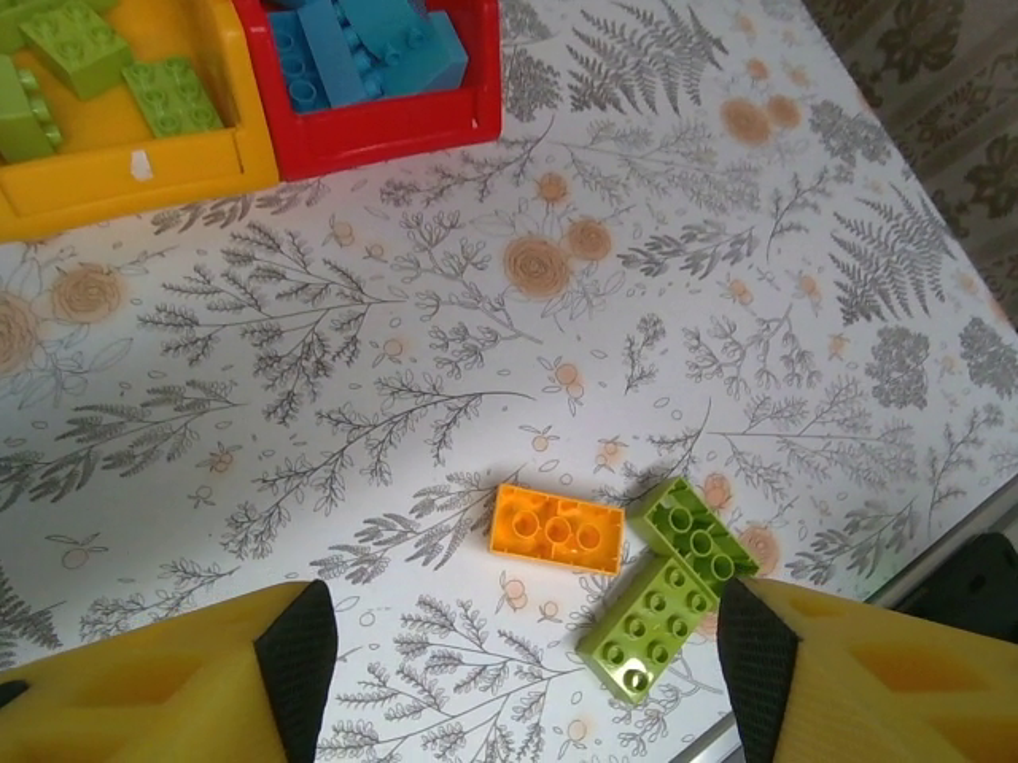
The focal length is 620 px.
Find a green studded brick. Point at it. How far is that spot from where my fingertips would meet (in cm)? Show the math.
Where the fingertips would meet: at (526, 609), depth ~ 9.4 cm
Green studded brick: at (633, 642), depth ~ 28.6 cm
Ahead = object depth - fingertip depth = 28.6 - 9.4 = 19.2 cm
Right of the fingertips ~ 5.4 cm
Down from the fingertips ~ 8.7 cm
Straight-line distance = sqrt(ahead**2 + right**2 + down**2) = sqrt(19.2**2 + 5.4**2 + 8.7**2) = 21.8 cm
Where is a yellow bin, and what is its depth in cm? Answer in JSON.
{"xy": [112, 170], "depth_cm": 25.7}
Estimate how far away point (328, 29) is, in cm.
31.2
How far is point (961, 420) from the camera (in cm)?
42.1
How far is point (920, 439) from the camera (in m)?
0.404
